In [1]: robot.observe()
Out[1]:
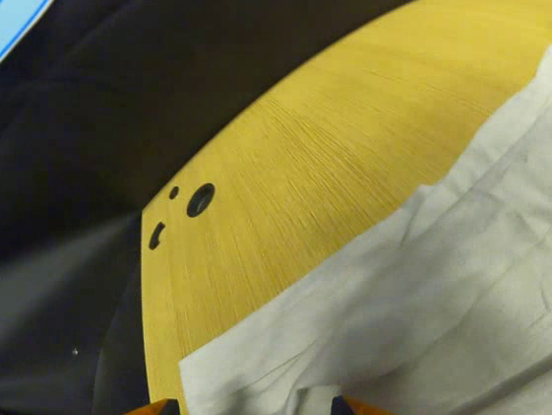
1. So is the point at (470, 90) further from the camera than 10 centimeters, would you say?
Yes
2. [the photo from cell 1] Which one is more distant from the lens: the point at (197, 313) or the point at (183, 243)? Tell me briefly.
The point at (183, 243).
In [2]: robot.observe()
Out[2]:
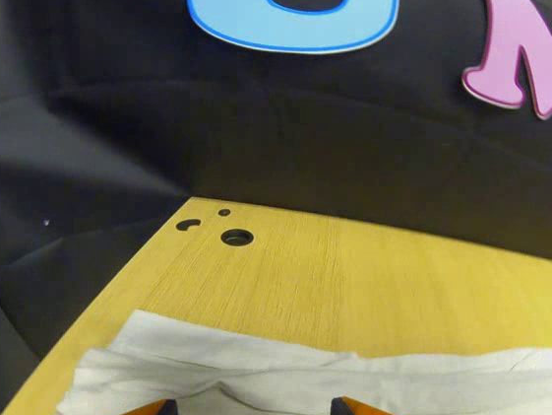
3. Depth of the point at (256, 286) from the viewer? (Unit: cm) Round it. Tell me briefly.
Estimated at 35 centimeters.
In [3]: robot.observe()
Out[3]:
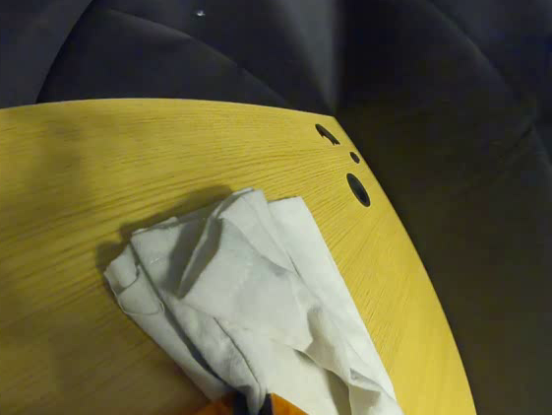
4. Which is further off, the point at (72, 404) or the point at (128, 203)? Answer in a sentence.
The farther one is the point at (128, 203).
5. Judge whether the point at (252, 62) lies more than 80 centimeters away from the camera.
No
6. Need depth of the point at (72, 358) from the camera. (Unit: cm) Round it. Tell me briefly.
8 centimeters or so.
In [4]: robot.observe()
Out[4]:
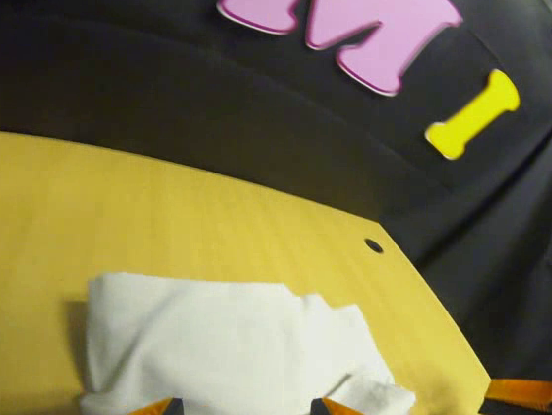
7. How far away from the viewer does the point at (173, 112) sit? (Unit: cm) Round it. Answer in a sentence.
That's 44 centimeters.
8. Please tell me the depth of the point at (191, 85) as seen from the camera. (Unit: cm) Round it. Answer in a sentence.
I'd say 41 centimeters.
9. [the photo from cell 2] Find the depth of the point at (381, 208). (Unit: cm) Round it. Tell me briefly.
Around 53 centimeters.
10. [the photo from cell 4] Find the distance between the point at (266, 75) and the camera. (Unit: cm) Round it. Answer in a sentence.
Its depth is about 43 centimeters.
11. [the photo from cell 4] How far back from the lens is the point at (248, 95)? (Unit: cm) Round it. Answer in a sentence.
The point at (248, 95) sits about 45 centimeters away.
